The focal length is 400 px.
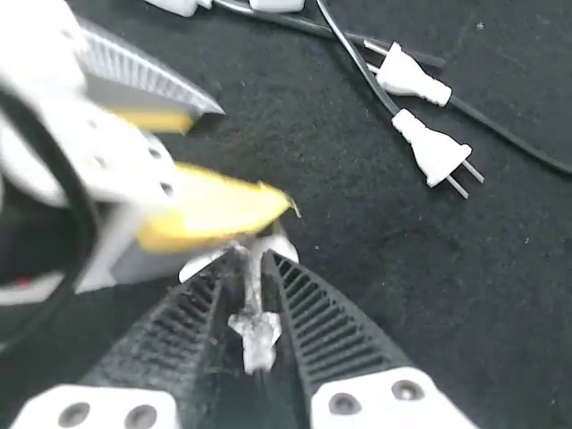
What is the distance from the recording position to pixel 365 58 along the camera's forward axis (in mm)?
219

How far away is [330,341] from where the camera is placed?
0.088 metres

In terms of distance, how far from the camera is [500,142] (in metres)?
0.215

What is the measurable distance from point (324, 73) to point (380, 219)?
83 mm

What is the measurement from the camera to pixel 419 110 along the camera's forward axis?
8.48 inches

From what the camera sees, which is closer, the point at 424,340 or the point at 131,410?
the point at 131,410

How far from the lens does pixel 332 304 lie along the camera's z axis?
0.100 meters

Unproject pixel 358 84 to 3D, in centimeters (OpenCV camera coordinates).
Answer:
(4.1, -6.6, 21.7)

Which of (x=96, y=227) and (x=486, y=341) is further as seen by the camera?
(x=486, y=341)

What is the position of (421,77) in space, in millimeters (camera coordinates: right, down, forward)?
(72, -67, 210)

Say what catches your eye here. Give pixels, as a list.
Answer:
- small white plug [255, 332]

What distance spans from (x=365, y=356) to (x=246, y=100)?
0.156 metres

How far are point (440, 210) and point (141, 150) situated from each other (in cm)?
15.6

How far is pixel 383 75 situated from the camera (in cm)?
21.0

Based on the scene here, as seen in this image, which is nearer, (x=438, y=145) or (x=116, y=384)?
(x=116, y=384)

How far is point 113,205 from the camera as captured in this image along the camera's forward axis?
0.081m

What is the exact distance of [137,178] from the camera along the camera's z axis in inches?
3.40

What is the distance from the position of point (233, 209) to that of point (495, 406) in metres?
0.150
